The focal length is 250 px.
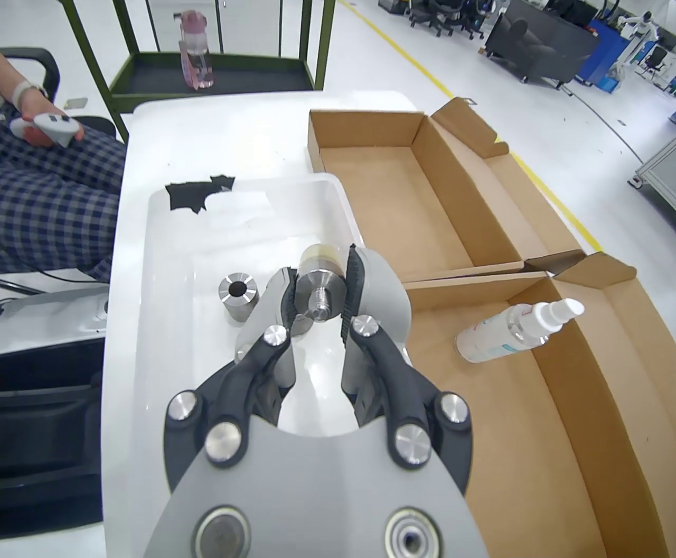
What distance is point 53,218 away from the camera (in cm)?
37.1

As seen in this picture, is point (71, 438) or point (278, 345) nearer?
point (278, 345)

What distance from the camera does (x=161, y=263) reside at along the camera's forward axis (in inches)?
9.33

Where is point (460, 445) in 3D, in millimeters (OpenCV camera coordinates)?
(33, 45, 61)

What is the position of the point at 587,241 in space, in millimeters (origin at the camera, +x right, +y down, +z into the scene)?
(1490, -154, 1360)

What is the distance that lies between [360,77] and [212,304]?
2.34 m

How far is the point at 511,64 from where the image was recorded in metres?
2.84

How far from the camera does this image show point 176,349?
0.816 feet

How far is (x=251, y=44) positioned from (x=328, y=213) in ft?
6.56

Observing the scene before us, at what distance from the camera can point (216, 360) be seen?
26.5 cm

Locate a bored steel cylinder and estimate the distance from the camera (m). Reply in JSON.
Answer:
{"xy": [238, 295], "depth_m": 0.264}

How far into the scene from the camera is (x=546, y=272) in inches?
11.35

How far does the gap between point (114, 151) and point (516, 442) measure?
0.80 metres

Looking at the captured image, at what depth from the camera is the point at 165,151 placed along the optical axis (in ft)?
1.36

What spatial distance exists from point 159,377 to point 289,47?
2802 mm

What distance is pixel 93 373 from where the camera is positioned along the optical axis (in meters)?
0.52

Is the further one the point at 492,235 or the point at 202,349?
the point at 492,235

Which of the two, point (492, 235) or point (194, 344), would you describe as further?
point (492, 235)
